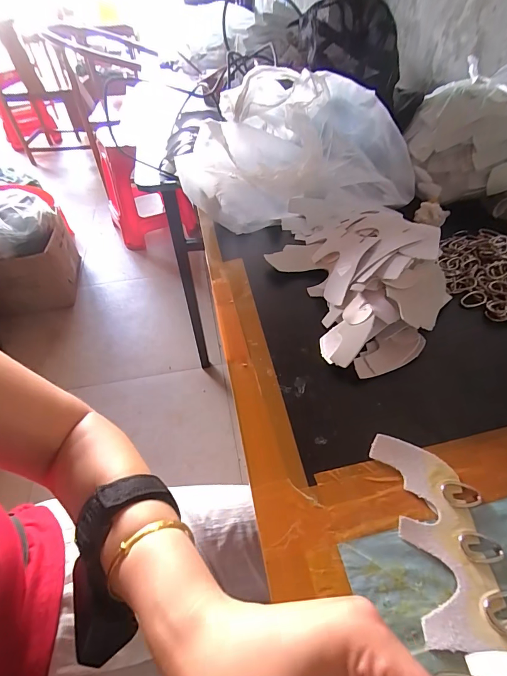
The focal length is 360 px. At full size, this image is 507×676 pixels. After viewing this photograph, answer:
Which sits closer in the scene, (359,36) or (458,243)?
(458,243)

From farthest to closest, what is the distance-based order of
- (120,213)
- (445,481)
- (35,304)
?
1. (120,213)
2. (35,304)
3. (445,481)

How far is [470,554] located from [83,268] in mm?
1800

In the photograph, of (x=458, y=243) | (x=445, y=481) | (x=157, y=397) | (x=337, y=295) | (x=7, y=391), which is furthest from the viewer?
(x=157, y=397)

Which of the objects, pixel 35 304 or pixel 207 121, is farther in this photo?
pixel 35 304

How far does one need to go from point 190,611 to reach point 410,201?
0.57 metres

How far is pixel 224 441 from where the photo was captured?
1076 millimetres

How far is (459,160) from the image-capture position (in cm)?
50.1

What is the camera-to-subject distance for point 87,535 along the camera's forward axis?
225 mm

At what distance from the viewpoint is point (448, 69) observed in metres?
0.79

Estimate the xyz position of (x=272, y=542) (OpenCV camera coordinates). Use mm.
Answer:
(14, 146, 253)

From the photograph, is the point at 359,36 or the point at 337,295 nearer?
the point at 337,295

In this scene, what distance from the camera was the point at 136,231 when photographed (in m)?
1.75

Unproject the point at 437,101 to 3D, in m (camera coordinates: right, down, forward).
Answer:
(0.275, -0.353, 0.531)

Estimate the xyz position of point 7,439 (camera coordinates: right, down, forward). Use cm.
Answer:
(-17.2, 7.2, 24.9)

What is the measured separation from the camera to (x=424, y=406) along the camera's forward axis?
0.32m

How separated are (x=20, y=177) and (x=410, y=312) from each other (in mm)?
2304

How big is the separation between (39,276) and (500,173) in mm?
1507

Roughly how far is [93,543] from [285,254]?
378 mm

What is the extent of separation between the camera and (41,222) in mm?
1387

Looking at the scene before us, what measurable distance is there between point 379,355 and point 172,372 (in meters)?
1.02

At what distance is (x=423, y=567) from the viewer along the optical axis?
0.786ft

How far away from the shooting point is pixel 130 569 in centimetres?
19.6
